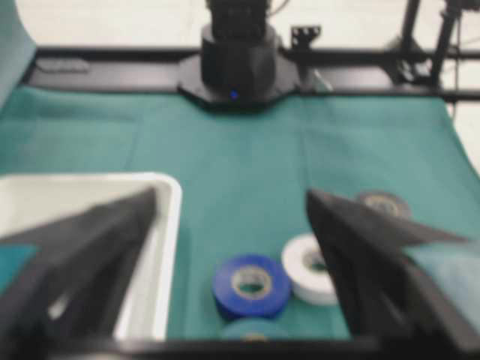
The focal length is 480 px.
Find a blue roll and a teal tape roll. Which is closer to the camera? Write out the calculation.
Blue roll: at (252, 286), depth ≈ 48.6 cm
Teal tape roll: at (247, 329), depth ≈ 42.3 cm
Compare the depths: 42.3 < 48.6
Closer: teal tape roll
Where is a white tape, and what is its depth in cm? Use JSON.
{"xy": [302, 258], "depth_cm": 49.4}
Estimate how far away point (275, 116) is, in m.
0.755
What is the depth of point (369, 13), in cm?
319.1
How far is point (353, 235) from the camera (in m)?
0.133
